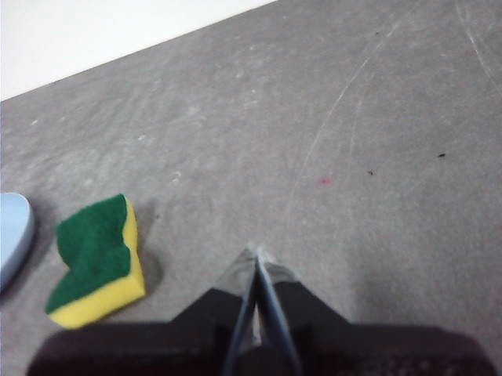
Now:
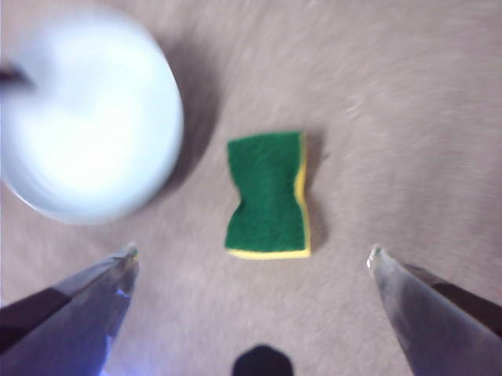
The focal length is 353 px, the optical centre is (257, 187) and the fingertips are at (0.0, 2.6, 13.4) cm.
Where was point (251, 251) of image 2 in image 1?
[72, 299]
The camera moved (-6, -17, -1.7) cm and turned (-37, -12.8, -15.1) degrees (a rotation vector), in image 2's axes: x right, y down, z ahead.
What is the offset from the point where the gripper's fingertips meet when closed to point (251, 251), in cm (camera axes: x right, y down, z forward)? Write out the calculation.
Same point in image 1: (72, 299)
Lens distortion: small
Corrected for the turn = (72, 299) rotated by (37, 12.8, 15.1) degrees = (167, 24)
Shift in y = 24 - 251 = -227 px
Pixels from centre = 24 - 187 = -163 px
Depth = (focal length · move down - pixels from centre · move ahead) / shift = (353 · (-17) - (-163) · (-1.7)) / (-227) = (-6001 - 277.1) / (-227) = -6278.1 / (-227) = 27.7 cm
Right of the camera = (x - centre x) · depth / focal length = (251 - 257) · 27.7 / 353 = -0.5 cm
Down from the camera = (y - centre y) · depth / focal length = (251 - 187) · 27.7 / 353 = 5.0 cm
From the fingertips = (right, down, depth) - fingertips = (-0.5, 5.0, 27.7) - (0.0, 2.6, 13.4) = (-0.5, 2.4, 14.3) cm
Is that point where the fingertips would close? no
